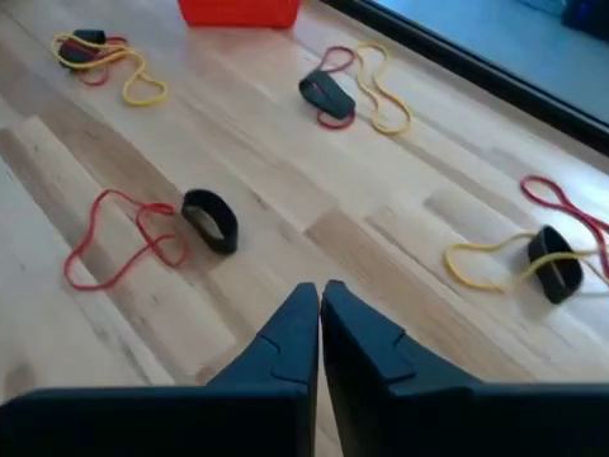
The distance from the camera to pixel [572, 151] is 39 centimetres.
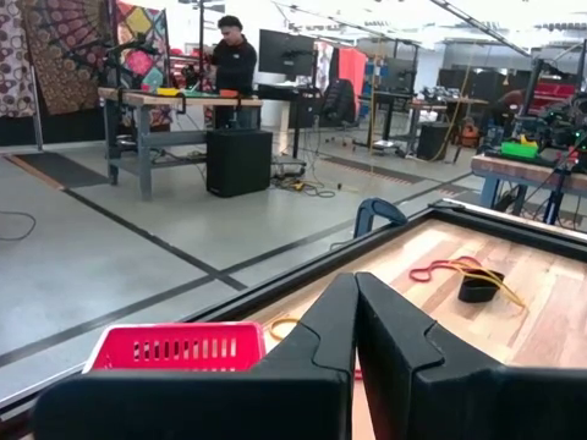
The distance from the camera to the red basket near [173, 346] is 30 centimetres.
